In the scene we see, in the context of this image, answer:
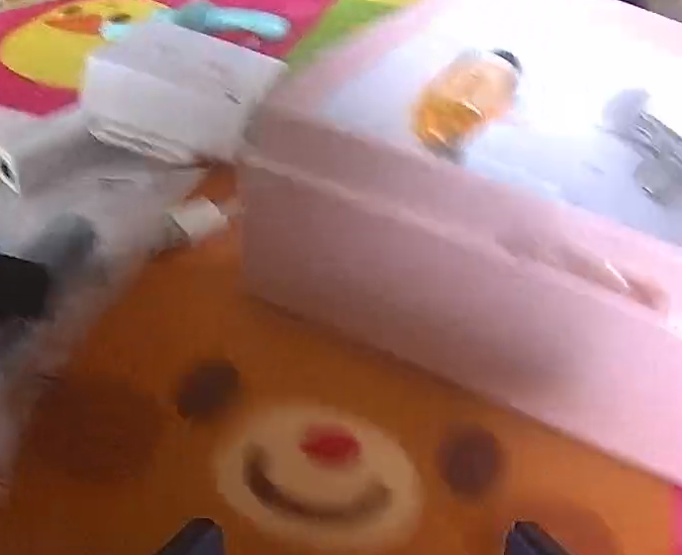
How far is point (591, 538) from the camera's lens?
0.194 metres

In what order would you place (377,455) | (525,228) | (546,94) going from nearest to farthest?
1. (525,228)
2. (377,455)
3. (546,94)

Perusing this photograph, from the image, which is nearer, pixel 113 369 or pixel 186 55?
pixel 113 369

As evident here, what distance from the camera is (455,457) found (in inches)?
8.40

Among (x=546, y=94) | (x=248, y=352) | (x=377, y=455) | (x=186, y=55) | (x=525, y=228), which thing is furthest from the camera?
(x=546, y=94)

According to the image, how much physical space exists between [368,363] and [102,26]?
1.025 ft

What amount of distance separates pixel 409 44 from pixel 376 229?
0.115 m

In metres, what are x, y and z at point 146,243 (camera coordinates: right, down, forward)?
(-0.075, -0.014, 0.280)

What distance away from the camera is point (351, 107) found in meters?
0.258

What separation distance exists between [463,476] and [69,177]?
211 mm

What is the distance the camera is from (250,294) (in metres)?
0.261

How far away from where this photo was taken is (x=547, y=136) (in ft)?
1.164

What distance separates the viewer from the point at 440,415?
0.225 metres

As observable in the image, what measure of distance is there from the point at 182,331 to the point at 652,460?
15.9cm

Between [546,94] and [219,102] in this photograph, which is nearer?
[219,102]

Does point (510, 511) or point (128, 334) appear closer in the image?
point (510, 511)

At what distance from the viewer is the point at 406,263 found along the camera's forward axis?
21.3 cm

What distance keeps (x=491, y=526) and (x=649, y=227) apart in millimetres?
172

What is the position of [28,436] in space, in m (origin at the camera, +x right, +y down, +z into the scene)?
(-0.096, 0.046, 0.207)

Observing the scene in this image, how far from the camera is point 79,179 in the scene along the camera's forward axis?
30.9 cm

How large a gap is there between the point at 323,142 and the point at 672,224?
0.605 ft

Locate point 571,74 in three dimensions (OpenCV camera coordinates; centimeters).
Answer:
(11.2, -10.2, 34.2)

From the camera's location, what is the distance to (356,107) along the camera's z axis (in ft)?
0.854
